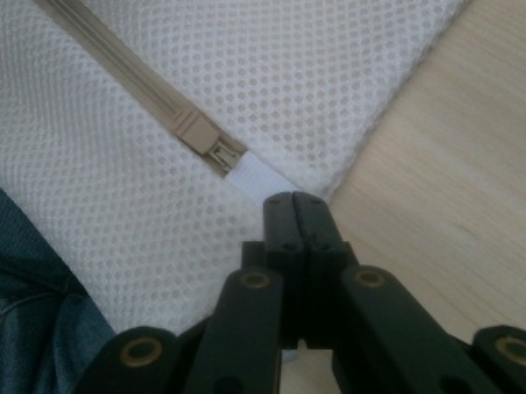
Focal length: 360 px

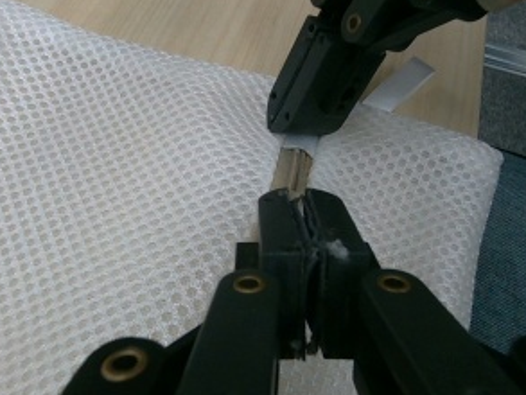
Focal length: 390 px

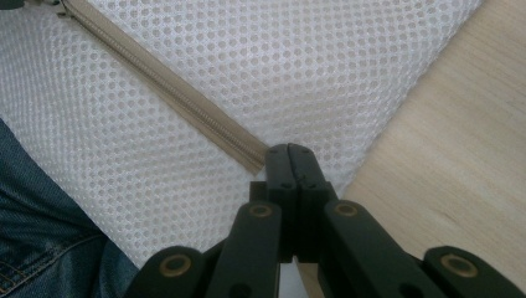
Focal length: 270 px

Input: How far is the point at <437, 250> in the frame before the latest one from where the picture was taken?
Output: 12.5 cm.
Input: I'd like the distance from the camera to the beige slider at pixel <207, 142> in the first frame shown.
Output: 12.7 cm.
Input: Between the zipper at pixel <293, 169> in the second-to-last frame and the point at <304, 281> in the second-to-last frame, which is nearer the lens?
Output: The point at <304, 281> in the second-to-last frame.
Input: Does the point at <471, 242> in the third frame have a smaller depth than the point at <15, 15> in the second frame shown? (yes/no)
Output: Yes.
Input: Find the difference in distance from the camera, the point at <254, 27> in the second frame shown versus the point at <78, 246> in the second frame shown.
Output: 5.0 cm.
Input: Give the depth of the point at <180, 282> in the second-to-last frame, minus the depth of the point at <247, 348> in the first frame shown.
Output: 7.2 cm.
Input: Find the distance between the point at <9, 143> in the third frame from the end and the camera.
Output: 14.0 cm.
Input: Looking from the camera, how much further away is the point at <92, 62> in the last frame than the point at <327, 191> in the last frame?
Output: 3.2 cm.
